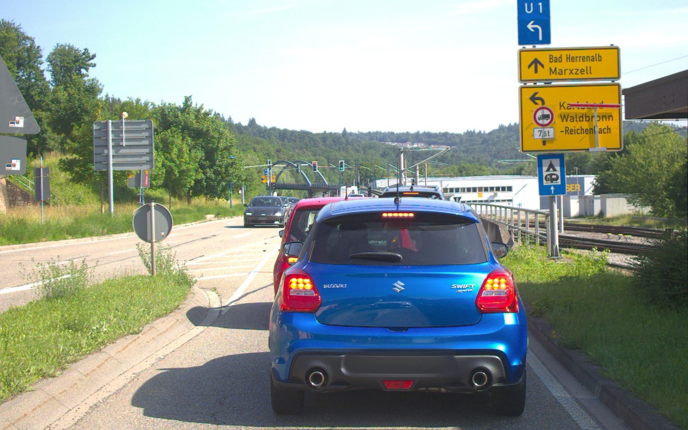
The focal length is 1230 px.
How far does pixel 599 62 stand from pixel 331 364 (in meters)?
15.0

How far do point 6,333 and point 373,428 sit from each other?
15.7 feet

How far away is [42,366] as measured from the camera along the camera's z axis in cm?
958

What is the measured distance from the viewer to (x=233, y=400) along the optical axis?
9.19 metres

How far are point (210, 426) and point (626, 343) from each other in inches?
165

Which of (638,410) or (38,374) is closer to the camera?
(638,410)

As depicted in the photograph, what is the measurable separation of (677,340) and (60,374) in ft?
17.8

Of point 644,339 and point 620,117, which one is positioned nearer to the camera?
point 644,339

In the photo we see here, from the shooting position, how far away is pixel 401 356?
785 centimetres

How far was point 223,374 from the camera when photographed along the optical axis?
1039 centimetres

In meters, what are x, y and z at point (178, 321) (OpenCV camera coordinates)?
(-1.78, 1.20, 13.35)

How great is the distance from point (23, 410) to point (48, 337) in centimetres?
336

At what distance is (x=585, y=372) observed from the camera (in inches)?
402

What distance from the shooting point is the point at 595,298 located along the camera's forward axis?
14189mm

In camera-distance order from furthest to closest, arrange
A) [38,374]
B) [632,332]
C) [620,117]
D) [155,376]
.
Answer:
[620,117]
[632,332]
[155,376]
[38,374]

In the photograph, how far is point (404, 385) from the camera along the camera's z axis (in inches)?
308

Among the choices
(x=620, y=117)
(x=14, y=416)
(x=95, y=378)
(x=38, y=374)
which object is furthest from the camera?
(x=620, y=117)

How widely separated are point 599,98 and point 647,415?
47.0ft

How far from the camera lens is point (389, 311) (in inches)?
310

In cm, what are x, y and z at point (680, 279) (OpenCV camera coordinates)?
(373, 75, 1352)

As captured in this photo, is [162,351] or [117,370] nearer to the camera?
[117,370]

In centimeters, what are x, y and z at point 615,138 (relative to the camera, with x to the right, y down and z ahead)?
(482, -125, 2165)

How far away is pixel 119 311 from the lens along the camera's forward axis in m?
13.7
